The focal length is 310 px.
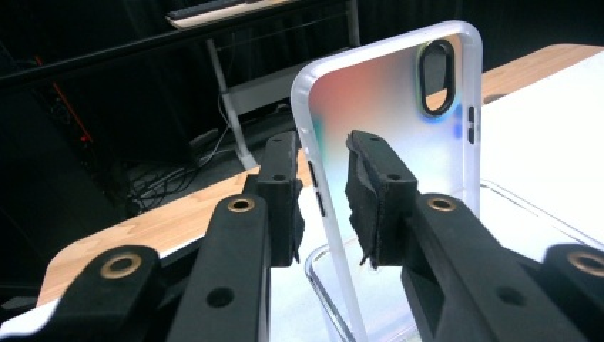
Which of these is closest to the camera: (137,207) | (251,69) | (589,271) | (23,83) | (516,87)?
(589,271)

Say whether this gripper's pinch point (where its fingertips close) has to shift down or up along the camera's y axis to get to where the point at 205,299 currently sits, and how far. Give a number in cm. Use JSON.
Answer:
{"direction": "down", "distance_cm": 1.9}

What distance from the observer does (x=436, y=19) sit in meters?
2.256

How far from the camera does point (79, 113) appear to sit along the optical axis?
4.661 feet

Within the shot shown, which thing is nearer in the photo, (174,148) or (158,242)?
(158,242)

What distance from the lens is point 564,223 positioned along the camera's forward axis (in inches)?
8.26

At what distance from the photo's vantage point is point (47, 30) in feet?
4.005

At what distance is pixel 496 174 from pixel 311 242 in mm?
169

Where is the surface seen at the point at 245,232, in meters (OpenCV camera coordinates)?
(-0.012, 0.013, 0.064)

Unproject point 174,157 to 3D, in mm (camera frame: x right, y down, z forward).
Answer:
(-591, -63, 1435)

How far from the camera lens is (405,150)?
0.128 meters

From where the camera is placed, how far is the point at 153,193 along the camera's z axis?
5.244 feet

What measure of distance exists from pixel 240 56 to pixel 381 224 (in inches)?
69.78

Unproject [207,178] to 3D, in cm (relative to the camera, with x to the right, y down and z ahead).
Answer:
(-49.6, 4.1, 162.6)

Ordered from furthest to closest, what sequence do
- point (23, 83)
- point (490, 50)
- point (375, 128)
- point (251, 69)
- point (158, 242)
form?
point (251, 69)
point (490, 50)
point (23, 83)
point (158, 242)
point (375, 128)

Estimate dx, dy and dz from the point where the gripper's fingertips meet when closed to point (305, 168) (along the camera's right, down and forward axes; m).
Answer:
(-0.006, -0.004, 0.221)

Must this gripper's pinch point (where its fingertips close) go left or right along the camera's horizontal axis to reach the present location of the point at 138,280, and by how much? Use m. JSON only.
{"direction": "left", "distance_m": 0.039}

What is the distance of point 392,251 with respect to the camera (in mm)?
87

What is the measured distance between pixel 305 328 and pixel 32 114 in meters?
1.154

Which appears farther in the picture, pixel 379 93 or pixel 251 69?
pixel 251 69

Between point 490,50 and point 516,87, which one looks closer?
point 516,87

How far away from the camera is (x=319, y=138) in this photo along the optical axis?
103 mm

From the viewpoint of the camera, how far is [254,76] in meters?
1.791

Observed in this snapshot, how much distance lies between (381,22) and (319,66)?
2281 mm

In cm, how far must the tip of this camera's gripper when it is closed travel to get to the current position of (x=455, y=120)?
6.2

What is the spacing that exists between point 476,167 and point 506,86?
1.226 feet

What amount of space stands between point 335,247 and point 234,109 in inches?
56.80
